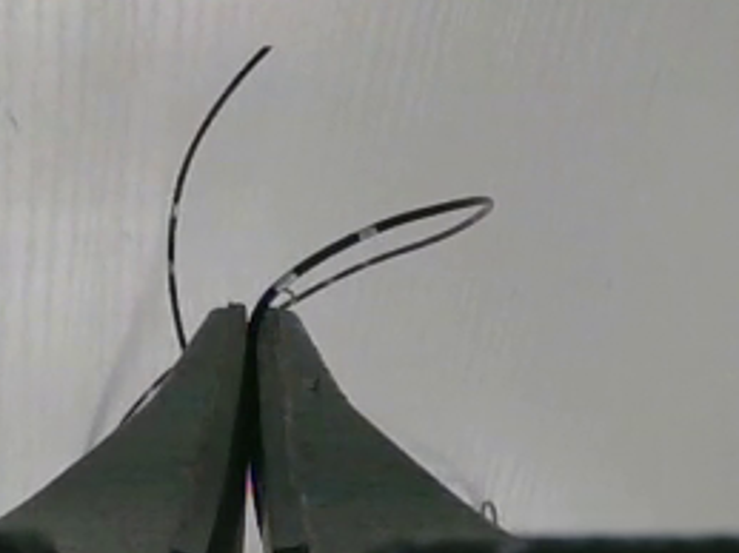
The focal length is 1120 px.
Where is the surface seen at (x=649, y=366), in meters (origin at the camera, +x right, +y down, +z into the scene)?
(0.095, 0.030, 0.397)

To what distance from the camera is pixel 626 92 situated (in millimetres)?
339

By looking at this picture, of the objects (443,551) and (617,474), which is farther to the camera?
(617,474)

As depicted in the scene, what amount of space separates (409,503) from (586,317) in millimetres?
292

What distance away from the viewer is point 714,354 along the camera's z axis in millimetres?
413

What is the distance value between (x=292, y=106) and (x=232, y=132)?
0.017 metres

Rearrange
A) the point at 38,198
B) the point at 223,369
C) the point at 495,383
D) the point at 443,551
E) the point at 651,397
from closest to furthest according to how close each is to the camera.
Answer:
1. the point at 443,551
2. the point at 223,369
3. the point at 38,198
4. the point at 495,383
5. the point at 651,397

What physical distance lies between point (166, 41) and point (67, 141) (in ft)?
0.108

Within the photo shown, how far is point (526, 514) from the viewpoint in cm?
39.5

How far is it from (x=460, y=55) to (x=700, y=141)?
0.103 metres

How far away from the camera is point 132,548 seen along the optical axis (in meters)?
0.073

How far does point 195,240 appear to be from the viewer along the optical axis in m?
0.282

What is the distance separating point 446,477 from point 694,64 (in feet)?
0.493

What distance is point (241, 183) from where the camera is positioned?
0.282 metres

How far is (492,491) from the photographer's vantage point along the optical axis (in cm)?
38.0

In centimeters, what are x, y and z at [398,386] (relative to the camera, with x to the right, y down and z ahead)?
(0.8, 3.2, 33.9)

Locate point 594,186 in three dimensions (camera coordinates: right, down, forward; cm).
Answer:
(6.8, -2.8, 34.8)

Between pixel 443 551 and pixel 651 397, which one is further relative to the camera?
pixel 651 397

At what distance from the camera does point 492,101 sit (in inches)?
12.33

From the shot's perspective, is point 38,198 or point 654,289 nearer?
point 38,198

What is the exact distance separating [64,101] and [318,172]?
72mm

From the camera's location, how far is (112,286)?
0.275 metres

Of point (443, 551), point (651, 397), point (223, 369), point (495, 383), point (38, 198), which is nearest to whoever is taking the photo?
point (443, 551)
